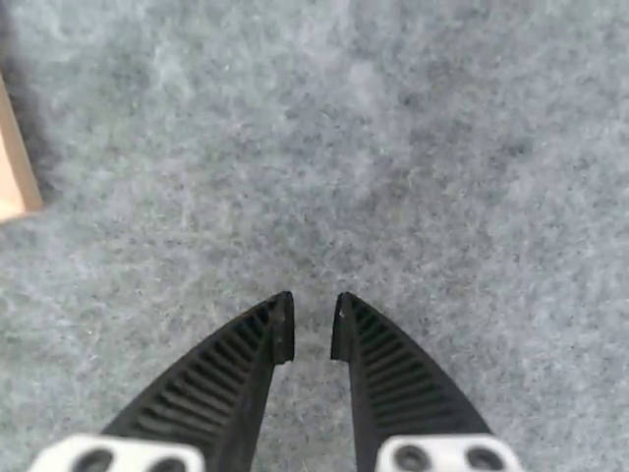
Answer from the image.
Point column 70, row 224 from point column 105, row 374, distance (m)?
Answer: 0.045 m
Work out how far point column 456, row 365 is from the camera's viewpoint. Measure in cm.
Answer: 14.2 cm
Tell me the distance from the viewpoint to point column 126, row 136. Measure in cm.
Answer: 12.5 cm
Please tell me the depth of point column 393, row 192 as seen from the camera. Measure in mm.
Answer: 134 mm
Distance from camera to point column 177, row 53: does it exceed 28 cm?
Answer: no
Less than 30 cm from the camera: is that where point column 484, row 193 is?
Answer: yes
